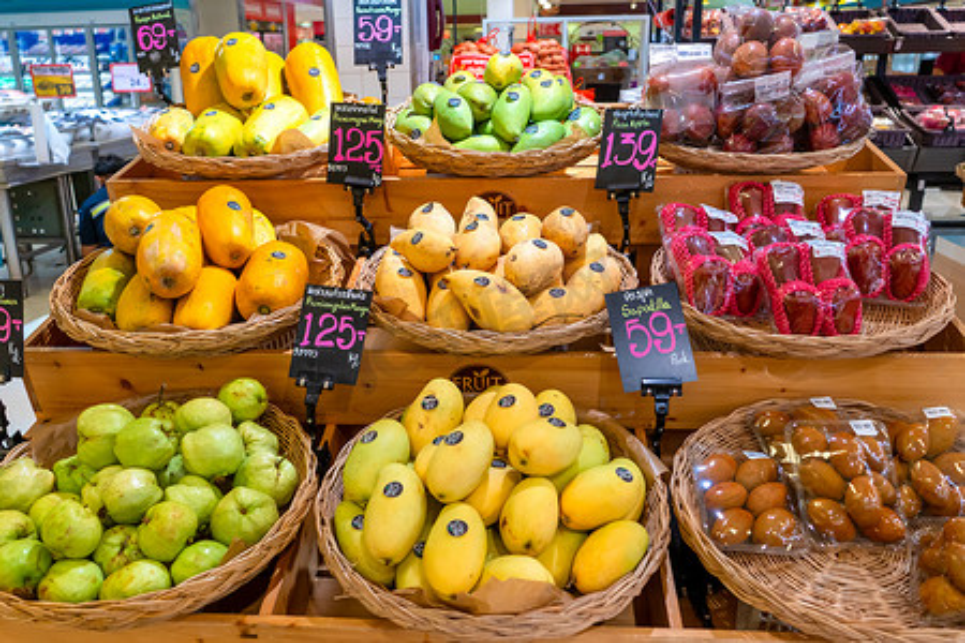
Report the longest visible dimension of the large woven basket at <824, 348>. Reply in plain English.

The actual length of the large woven basket at <824, 348> is close to 1.3 ft.

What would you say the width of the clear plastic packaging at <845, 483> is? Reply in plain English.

Edge to edge, the clear plastic packaging at <845, 483> spans 0.5 ft.

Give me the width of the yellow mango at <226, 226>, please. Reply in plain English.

Measured across, the yellow mango at <226, 226> comes to 0.3 ft.

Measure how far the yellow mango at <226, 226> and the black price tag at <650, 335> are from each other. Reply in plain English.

The distance from the yellow mango at <226, 226> to the black price tag at <650, 335> is 2.3 ft.

